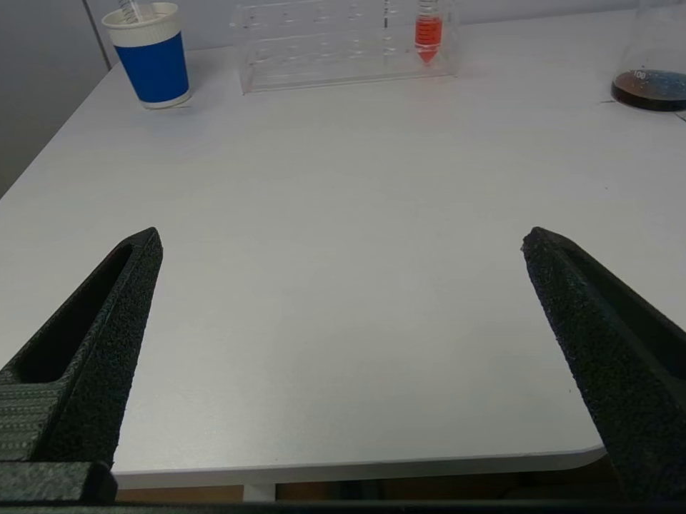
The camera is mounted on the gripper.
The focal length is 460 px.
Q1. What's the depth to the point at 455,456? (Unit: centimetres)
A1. 20.8 centimetres.

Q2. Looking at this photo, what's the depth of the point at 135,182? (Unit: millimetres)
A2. 393 millimetres.

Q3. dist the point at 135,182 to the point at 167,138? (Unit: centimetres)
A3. 7.9 centimetres.

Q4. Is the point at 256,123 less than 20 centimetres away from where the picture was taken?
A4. Nope.

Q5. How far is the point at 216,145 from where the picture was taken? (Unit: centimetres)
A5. 43.3 centimetres.

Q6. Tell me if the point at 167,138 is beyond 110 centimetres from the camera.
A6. Nope.

